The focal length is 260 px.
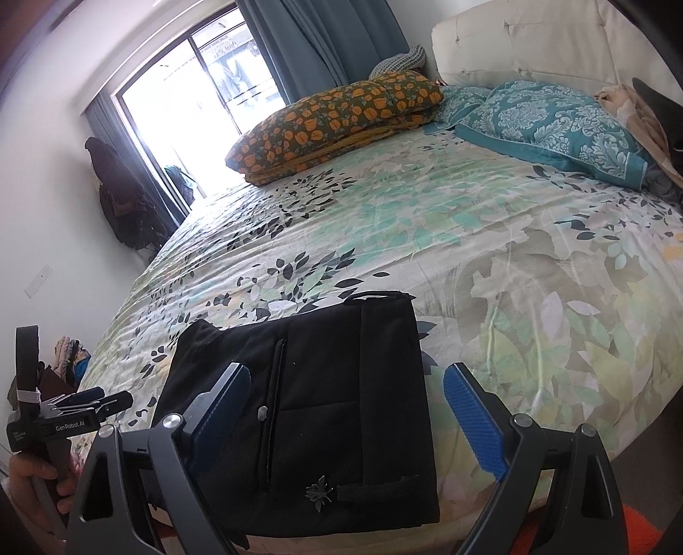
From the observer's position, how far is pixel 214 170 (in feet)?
9.493

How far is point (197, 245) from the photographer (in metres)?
0.844

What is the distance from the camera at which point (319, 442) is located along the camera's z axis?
0.144m

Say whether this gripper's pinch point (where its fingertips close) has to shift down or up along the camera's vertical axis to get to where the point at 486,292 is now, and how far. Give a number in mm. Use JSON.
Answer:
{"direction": "up", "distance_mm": 38}

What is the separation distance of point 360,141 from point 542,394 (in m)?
1.126

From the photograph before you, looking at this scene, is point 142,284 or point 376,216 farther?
point 142,284

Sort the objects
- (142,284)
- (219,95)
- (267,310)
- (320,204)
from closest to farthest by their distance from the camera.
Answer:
(267,310) → (320,204) → (142,284) → (219,95)

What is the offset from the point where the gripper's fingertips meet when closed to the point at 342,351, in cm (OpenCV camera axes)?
(-0.4, 0.4, 5.5)

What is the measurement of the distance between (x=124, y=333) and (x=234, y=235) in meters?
0.477

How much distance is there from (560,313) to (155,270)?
1.211 m

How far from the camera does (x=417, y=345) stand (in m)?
0.174

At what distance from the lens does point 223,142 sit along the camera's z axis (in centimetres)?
259.3

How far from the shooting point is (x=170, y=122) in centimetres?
215.9

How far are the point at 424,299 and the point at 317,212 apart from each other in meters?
0.429

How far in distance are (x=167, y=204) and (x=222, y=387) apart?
3.130 m

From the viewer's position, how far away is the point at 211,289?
0.514m

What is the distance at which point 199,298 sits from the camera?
1.659 feet

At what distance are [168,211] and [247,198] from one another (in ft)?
6.672

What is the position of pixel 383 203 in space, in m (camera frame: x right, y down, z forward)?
(0.078, -0.187, 0.515)

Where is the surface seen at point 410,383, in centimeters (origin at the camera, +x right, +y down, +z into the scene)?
(4.1, 5.6, 15.6)

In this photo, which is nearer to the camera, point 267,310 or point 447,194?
point 267,310

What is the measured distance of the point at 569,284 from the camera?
0.197 meters

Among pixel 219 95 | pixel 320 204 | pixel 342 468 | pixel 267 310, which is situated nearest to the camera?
pixel 342 468

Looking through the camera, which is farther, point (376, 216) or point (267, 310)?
point (376, 216)

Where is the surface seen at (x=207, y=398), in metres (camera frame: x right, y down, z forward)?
(-0.050, 0.038, 0.081)

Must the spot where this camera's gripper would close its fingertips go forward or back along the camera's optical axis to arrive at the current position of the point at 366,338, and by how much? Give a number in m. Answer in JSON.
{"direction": "forward", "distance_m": 0.052}

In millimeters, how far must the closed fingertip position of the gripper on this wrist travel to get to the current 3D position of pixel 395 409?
46
